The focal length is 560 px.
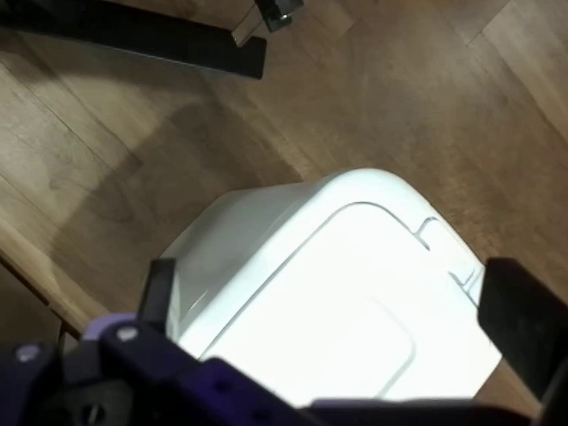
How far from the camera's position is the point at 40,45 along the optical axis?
1.007 metres

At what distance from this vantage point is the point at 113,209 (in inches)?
42.09

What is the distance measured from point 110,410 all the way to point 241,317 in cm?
46.1

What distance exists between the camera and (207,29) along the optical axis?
3.354 feet

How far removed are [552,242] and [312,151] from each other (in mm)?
650

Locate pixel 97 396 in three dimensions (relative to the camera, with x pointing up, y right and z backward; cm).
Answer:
(-3.7, -3.7, -10.8)

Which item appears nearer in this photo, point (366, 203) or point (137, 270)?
point (366, 203)

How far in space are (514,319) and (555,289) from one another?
1418 mm

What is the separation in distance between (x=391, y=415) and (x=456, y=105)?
1.298 meters

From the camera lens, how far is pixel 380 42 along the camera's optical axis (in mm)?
1240

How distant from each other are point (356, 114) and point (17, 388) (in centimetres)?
118.3

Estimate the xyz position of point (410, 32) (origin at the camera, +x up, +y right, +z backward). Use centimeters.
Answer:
(39.1, 27.0, -126.3)

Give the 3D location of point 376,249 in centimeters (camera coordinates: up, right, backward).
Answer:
(-4.0, 9.8, -61.2)

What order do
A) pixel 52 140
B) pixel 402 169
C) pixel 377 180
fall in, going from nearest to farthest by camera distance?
pixel 377 180
pixel 52 140
pixel 402 169

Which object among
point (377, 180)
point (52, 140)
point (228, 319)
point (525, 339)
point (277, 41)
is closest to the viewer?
point (525, 339)

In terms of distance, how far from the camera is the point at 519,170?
1.377 meters

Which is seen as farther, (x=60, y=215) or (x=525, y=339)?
(x=60, y=215)

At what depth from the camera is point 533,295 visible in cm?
14.3

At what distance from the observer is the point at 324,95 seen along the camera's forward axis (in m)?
1.206

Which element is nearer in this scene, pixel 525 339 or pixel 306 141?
pixel 525 339

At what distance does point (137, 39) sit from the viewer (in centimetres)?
97.3

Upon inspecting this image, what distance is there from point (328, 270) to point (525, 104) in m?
0.980

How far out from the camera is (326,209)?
0.596 meters
